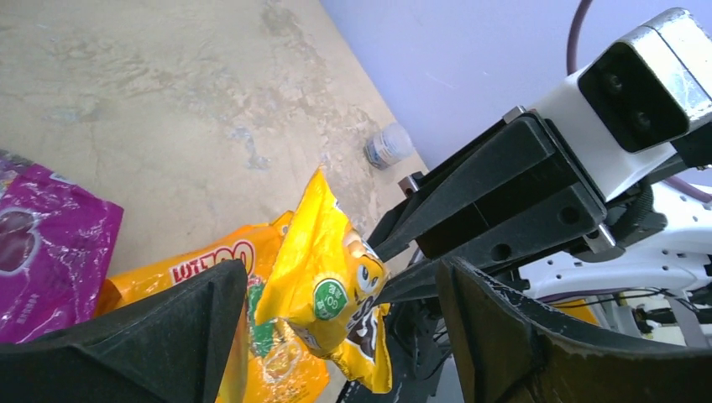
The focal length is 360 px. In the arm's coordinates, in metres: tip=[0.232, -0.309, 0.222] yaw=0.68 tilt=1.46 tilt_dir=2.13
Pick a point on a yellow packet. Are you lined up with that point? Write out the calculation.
Yellow packet: at (327, 280)
Going straight down, the gripper lands at: (342, 265)
Offset right in the picture ≈ -0.015 m
Offset up in the picture ≈ -0.014 m
Picture right, in the arm's axes = (cos(yaw), sin(yaw)) = (cos(0.68), sin(0.68)) = (0.778, 0.629)
Picture up, in the arm's axes = (-sin(yaw), cos(yaw)) = (-0.629, 0.778)
Move = offset right × picture right + offset up × picture up = -0.015 × (0.778, 0.629) + (-0.014) × (-0.629, 0.778) = (-0.003, -0.020) m
Target = tip + move = (0.232, -0.309) + (-0.003, -0.020) = (0.229, -0.329) m
Distance to move = √((-0.003)² + (-0.020)²) = 0.02022 m
Lined up (within 0.02 m)? 0.02022 ≥ 0.02, so no
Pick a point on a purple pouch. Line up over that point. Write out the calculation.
Purple pouch: at (60, 224)
Going straight down, the gripper lands at: (342, 265)
Offset right in the picture ≈ -0.089 m
Offset up in the picture ≈ 0.046 m
Picture right, in the arm's axes = (cos(yaw), sin(yaw)) = (cos(0.68), sin(0.68)) = (0.778, 0.629)
Picture up, in the arm's axes = (-sin(yaw), cos(yaw)) = (-0.629, 0.778)
Move = offset right × picture right + offset up × picture up = -0.089 × (0.778, 0.629) + 0.046 × (-0.629, 0.778) = (-0.098, -0.020) m
Target = tip + move = (0.232, -0.309) + (-0.098, -0.020) = (0.134, -0.329) m
Distance to move = √((-0.098)² + (-0.020)²) = 0.100 m
Lined up before moving (within 0.02 m)? 0.100 ≥ 0.02, so no
